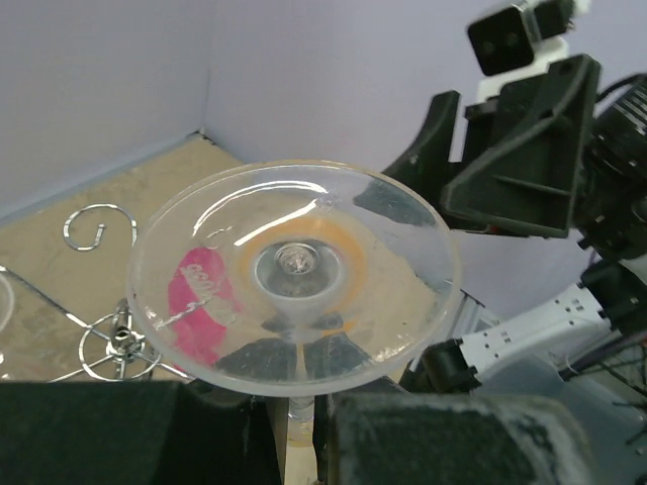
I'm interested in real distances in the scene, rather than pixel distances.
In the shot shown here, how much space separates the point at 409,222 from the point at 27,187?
828 millimetres

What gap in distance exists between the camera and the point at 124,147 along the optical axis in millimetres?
836

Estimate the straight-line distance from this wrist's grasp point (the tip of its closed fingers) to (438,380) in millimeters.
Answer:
516

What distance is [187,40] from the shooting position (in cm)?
81.7

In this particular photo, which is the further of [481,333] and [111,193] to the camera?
[111,193]

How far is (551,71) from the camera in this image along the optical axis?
0.224 metres

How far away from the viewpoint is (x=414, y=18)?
2.167 ft

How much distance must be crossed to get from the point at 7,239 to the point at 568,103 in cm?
80.0

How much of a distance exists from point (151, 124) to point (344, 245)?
916 mm

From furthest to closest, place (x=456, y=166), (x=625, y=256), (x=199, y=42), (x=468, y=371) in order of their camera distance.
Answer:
(x=199, y=42) > (x=468, y=371) > (x=625, y=256) > (x=456, y=166)

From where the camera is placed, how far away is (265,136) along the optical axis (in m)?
0.949

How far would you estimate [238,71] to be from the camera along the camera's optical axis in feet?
2.920

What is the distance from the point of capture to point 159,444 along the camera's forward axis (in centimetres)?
3.0

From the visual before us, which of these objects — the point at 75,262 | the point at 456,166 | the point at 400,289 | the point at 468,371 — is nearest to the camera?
the point at 400,289

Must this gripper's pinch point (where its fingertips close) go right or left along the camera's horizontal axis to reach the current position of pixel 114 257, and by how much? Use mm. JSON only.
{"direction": "left", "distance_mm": 370}

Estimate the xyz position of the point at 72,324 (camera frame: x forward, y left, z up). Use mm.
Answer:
(591, 390, -120)

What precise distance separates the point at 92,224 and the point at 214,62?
18.29 inches

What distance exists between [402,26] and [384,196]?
69.4 centimetres

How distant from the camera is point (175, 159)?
91.1cm

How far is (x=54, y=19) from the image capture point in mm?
579

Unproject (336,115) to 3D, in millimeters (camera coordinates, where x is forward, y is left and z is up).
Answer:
(827, -16, 274)

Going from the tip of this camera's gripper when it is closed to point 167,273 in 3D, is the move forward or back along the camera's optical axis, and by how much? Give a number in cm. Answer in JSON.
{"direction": "back", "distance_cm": 7.2}

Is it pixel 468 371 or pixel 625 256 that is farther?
pixel 468 371

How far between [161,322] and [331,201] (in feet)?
0.161

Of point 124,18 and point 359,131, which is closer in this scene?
point 124,18

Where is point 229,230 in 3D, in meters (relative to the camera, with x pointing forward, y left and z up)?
(0.088, 0.022, 0.003)

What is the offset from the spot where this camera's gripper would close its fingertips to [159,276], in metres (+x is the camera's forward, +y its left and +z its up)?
(-0.073, 0.024, 0.019)
